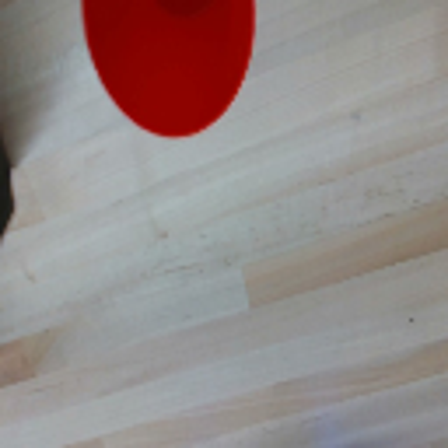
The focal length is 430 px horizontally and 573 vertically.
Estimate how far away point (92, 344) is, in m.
0.376
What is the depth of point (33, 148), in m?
0.299
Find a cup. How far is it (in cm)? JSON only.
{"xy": [169, 61], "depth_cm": 22.4}
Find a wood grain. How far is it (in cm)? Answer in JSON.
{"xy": [246, 299], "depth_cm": 35.7}
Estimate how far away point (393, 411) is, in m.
0.416
